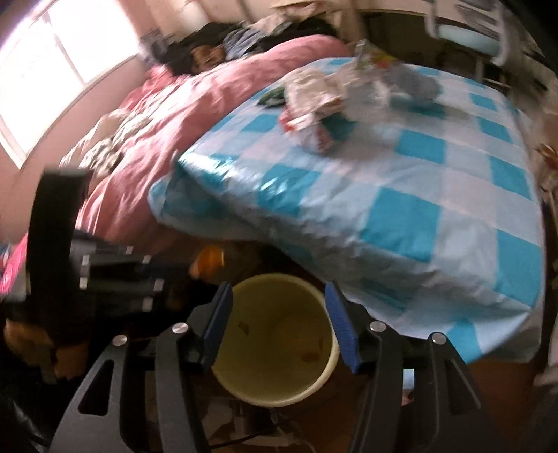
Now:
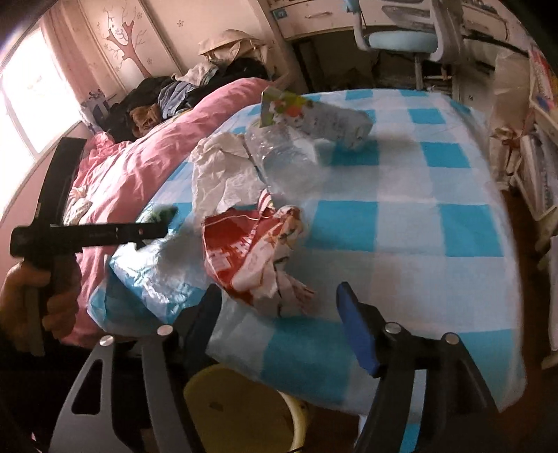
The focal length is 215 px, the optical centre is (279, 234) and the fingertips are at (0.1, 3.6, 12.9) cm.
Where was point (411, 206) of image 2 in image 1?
[469, 150]
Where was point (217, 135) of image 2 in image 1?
[309, 69]
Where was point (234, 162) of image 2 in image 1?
[330, 89]
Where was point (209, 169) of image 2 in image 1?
[309, 89]
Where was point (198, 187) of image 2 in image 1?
[298, 99]
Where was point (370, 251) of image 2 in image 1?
[441, 164]
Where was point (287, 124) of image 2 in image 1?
[376, 73]
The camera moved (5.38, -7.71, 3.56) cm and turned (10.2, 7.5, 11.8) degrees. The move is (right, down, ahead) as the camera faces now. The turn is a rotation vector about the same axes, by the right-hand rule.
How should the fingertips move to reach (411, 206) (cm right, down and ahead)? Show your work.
Same point in image 1: (469, 150)
Lens distortion: too large to triangulate
Depth by eye ≈ 15.7 cm
Right of the camera ≈ 11.3 cm
Down from the camera ≈ -2.4 cm
From the fingertips = (right, down, depth) − fingertips = (11.3, -2.4, 15.7) − (0.1, 3.6, 12.9) = (11.2, -6.0, 2.8) cm
Would closing now pinch that exact spot? no
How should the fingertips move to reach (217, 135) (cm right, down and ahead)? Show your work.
Same point in image 1: (309, 69)
Lens distortion: too large to triangulate
Depth by eye ≈ 28.4 cm
Right of the camera ≈ -9.1 cm
Down from the camera ≈ -14.5 cm
From the fingertips = (right, down, depth) − fingertips = (-9.1, -14.5, 28.4) − (0.1, 3.6, 12.9) = (-9.2, -18.1, 15.5) cm
Would closing now pinch that exact spot? no
